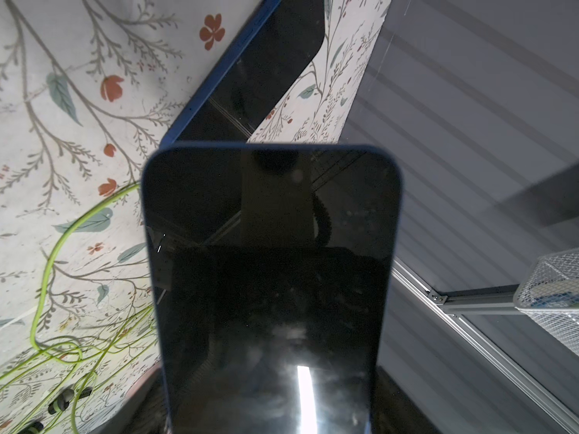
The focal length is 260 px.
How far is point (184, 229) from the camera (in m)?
0.072
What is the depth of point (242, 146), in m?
0.066
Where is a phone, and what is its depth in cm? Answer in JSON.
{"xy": [261, 371], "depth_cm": 8.3}
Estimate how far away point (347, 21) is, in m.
0.236
